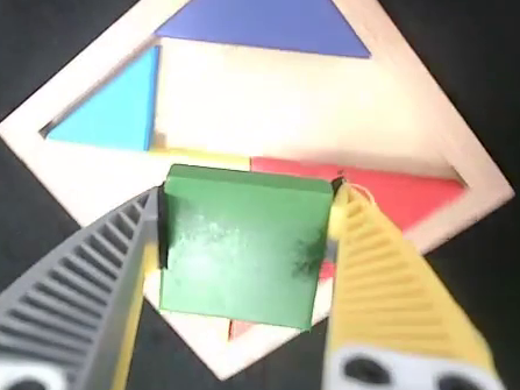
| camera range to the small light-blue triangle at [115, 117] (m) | 0.17 |
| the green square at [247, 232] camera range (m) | 0.12 |
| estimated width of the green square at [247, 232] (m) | 0.04 |
